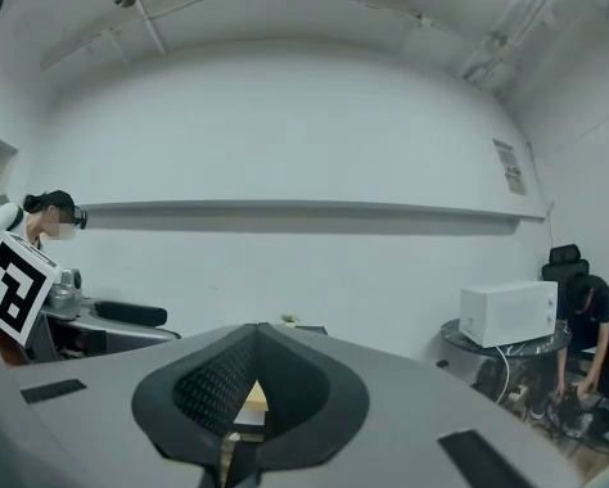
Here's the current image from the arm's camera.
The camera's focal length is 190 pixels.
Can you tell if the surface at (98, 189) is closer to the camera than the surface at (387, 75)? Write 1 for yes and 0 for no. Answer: 1
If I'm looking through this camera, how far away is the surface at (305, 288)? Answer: 1134 mm
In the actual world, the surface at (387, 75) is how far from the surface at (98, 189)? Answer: 2425 mm
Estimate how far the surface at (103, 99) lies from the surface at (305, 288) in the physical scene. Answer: 2287 mm
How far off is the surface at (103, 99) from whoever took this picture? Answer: 846 mm
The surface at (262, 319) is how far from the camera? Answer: 1075 mm
